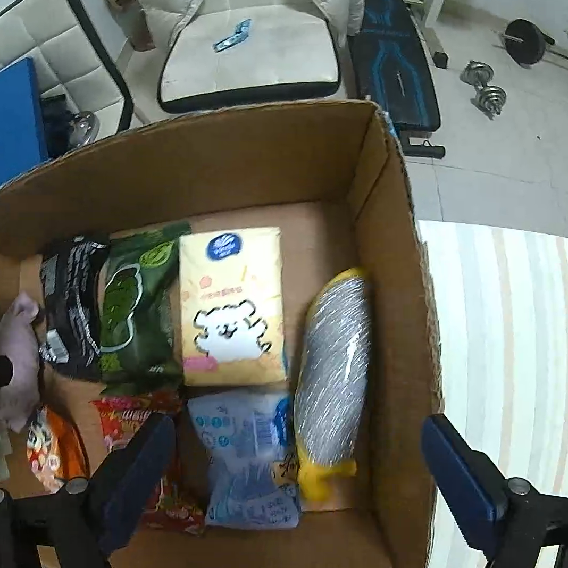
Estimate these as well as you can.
Query: To line the green pouch located at column 134, row 305 up vertically with the yellow tissue pack located at column 232, row 305 in the picture, must the green pouch located at column 134, row 305 slide to the right?
Result: Yes.
Query: Suppose the striped cloth located at column 521, row 337 moved straight down the image without any sideways drift. Would it end up in the right half of the frame?
Result: Yes.
Query: After trading the spots of the silver-and-yellow mitt and the black pouch located at column 68, row 305, which way would the black pouch located at column 68, row 305 have moved in the picture, right or left?
Result: Right.
Query: Between the claim that the silver-and-yellow mitt is further left than the yellow tissue pack located at column 232, row 305 and the claim that the yellow tissue pack located at column 232, row 305 is further left than the silver-and-yellow mitt, which is mistaken, the second claim or the first claim?
Result: The first claim.
